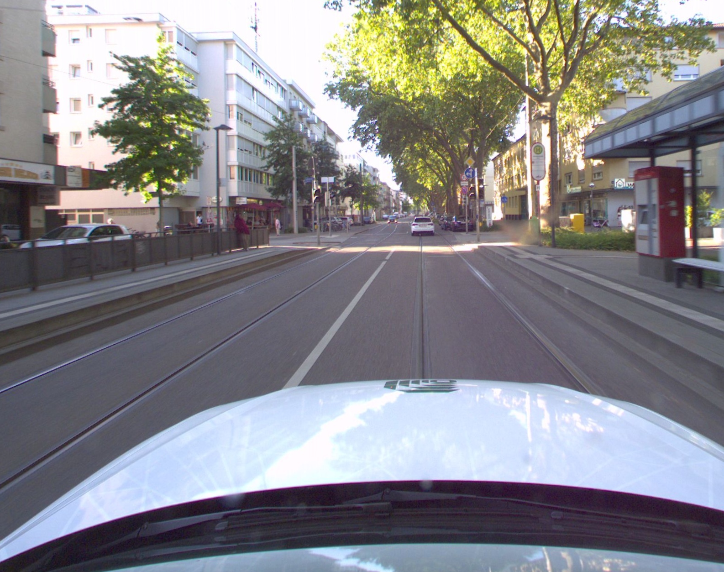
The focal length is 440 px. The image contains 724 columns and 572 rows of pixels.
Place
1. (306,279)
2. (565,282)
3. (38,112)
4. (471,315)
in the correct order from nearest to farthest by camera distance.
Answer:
(471,315), (565,282), (306,279), (38,112)

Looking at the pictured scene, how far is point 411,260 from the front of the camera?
1488 cm

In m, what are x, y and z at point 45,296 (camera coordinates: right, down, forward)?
(-5.48, 0.09, 8.66)

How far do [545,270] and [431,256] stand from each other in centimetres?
786

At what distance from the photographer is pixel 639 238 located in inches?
305

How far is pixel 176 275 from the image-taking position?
10767 millimetres

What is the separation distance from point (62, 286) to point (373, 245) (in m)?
15.5

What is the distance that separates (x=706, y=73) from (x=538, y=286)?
4.36m

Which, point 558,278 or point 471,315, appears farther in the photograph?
point 558,278

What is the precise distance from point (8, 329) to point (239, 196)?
118ft

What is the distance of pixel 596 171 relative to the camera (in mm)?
36859

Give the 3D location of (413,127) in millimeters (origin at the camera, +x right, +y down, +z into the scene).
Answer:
(4560, -13487, 36371)

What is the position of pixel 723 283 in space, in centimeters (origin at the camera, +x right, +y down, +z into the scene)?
(546, -1, 614)

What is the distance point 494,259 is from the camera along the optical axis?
13.0 m

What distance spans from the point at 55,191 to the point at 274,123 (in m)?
32.4

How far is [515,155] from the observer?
68759 millimetres

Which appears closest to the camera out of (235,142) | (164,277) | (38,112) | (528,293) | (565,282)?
(565,282)

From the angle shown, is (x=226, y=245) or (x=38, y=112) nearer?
(x=226, y=245)

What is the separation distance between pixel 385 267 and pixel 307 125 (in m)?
54.0

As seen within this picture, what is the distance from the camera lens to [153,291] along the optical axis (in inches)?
338

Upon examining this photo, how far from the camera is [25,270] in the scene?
8960mm

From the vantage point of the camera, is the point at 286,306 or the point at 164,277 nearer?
the point at 286,306

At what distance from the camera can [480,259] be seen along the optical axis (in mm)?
14226
